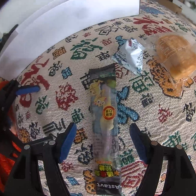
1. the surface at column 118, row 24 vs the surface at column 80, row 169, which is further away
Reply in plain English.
Of the surface at column 118, row 24 and the surface at column 80, row 169, the one sitting further away is the surface at column 118, row 24.
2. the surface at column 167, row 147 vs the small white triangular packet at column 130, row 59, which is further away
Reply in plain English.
Of the surface at column 167, row 147 and the small white triangular packet at column 130, row 59, the one sitting further away is the small white triangular packet at column 130, row 59.
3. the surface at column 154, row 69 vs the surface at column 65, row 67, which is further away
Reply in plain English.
Of the surface at column 154, row 69 and the surface at column 65, row 67, the one sitting further away is the surface at column 65, row 67.
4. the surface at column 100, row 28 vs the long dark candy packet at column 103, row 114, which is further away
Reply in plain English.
Of the surface at column 100, row 28 and the long dark candy packet at column 103, row 114, the one sitting further away is the surface at column 100, row 28.
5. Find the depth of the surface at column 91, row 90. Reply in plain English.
The estimated depth of the surface at column 91, row 90 from the camera is 5.8in.
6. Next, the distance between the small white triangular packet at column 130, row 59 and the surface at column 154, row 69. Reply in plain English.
The distance from the small white triangular packet at column 130, row 59 to the surface at column 154, row 69 is 1.9in.
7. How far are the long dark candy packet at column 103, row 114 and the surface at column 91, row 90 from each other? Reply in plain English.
The distance from the long dark candy packet at column 103, row 114 to the surface at column 91, row 90 is 1.7in.
